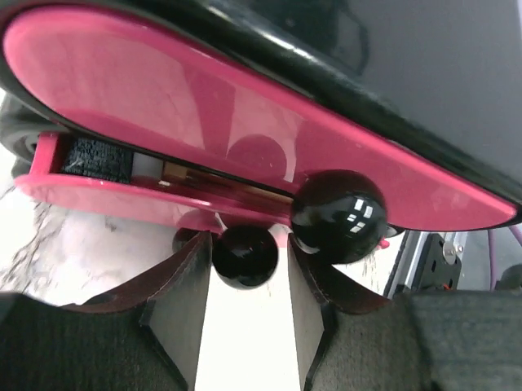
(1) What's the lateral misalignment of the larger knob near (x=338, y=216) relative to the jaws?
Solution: 3 centimeters right
